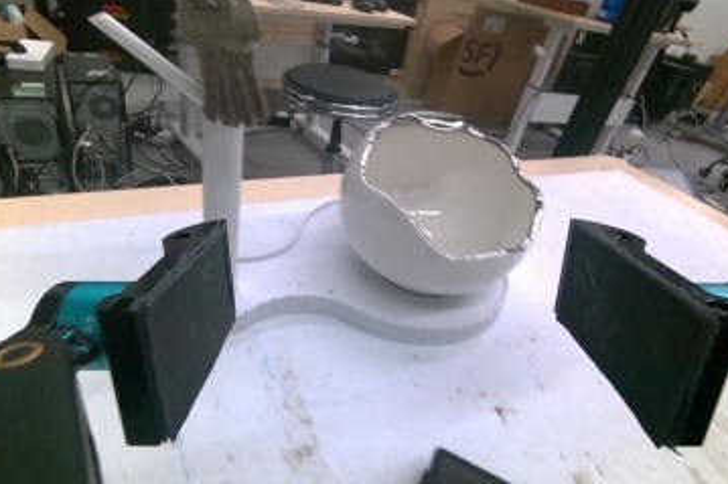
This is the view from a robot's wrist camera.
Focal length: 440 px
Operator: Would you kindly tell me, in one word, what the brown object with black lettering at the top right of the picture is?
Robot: Box
Operator: Which is the far one, the white post at pixel column 224, row 171 or the white egg-shaped bowl at pixel column 434, row 201?
Robot: the white egg-shaped bowl
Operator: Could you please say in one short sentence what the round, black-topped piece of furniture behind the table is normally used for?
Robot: It is a stool, normally used for sitting on.
Operator: I'm wondering whether the white egg-shaped bowl at pixel column 434, row 201 is less wide than 250 millimetres.
Robot: yes
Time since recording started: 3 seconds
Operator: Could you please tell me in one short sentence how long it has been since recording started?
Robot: It has been 3 seconds since recording started.
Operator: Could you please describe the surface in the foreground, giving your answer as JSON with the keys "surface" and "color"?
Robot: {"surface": "table", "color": "white"}
